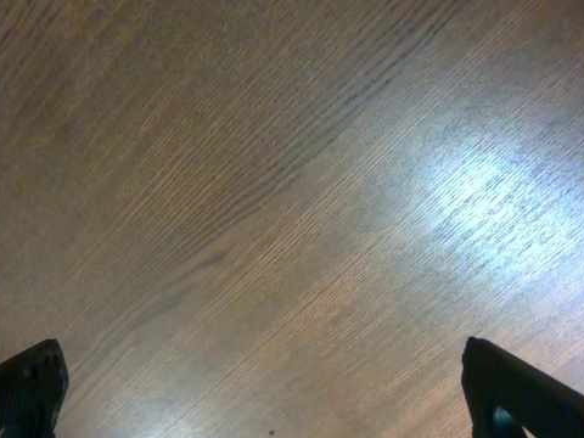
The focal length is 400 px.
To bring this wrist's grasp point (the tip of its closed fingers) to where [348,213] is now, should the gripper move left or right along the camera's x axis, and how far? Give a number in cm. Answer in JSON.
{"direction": "right", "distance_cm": 4.8}

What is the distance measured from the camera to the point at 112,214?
25.7cm

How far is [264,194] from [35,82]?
15.7 centimetres

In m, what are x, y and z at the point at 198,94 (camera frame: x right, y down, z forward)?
(-0.058, -0.077, 0.239)

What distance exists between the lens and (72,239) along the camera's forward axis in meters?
0.26

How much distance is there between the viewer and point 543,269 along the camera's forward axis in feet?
1.05

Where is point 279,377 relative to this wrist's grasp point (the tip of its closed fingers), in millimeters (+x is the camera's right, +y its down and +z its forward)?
(-2, 95, 227)

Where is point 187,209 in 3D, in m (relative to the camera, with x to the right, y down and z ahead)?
(-0.071, -0.006, 0.263)

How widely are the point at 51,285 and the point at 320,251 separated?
0.639 feet

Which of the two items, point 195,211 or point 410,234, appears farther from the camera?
point 410,234

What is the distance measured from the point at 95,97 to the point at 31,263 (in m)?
0.13

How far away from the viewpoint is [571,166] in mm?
291

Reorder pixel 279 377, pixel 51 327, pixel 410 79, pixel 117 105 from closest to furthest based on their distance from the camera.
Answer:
pixel 117 105 → pixel 410 79 → pixel 51 327 → pixel 279 377

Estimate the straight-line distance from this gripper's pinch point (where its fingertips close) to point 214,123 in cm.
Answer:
18.4

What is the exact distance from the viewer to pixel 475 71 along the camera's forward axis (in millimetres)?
259

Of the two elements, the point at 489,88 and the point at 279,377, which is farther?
the point at 279,377

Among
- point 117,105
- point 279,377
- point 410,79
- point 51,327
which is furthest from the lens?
point 279,377

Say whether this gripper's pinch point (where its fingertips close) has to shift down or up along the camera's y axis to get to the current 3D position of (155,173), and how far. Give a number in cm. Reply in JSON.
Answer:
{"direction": "up", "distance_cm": 6.4}

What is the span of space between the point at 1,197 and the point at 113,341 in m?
0.13

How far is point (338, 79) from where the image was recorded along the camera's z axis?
24.9 centimetres

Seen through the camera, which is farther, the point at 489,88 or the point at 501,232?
the point at 501,232

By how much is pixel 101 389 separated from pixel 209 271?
138 mm

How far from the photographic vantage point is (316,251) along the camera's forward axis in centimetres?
28.7

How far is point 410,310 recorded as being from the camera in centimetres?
31.6

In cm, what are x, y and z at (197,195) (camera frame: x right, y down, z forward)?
(-6.4, -1.6, 26.1)

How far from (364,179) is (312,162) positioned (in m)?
0.04

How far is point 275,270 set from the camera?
0.29 m
